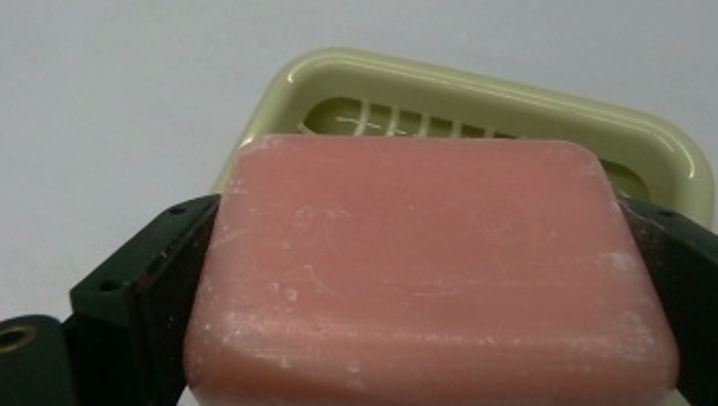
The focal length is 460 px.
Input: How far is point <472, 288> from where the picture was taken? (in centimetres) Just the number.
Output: 6.7
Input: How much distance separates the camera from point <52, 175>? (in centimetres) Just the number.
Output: 17.7
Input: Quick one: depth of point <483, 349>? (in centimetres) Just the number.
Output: 6.1
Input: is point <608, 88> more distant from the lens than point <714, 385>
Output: yes
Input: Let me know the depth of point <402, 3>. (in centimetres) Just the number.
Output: 19.1
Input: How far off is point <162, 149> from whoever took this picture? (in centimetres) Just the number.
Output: 17.5
